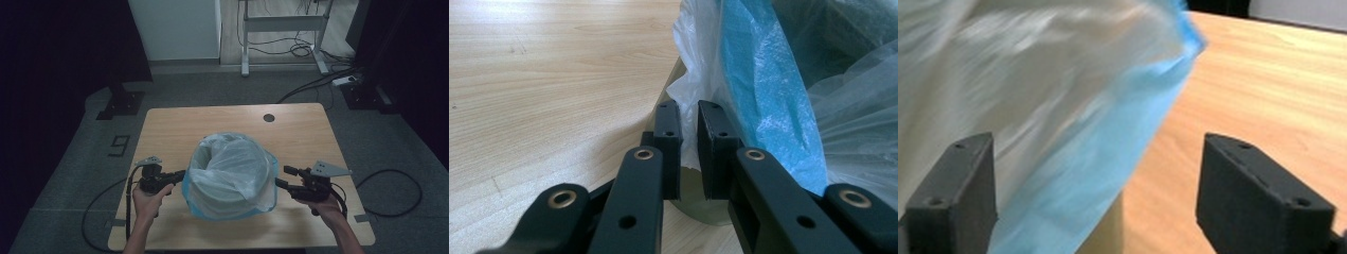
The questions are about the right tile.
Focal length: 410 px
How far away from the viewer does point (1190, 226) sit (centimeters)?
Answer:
28.0 centimeters
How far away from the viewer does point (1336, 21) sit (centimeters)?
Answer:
179.3 centimeters
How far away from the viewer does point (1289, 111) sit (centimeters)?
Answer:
38.0 centimeters
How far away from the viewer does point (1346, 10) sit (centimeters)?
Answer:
174.8 centimeters
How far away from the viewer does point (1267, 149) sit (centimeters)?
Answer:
34.0 centimeters
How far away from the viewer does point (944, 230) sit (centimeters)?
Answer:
6.7 centimeters
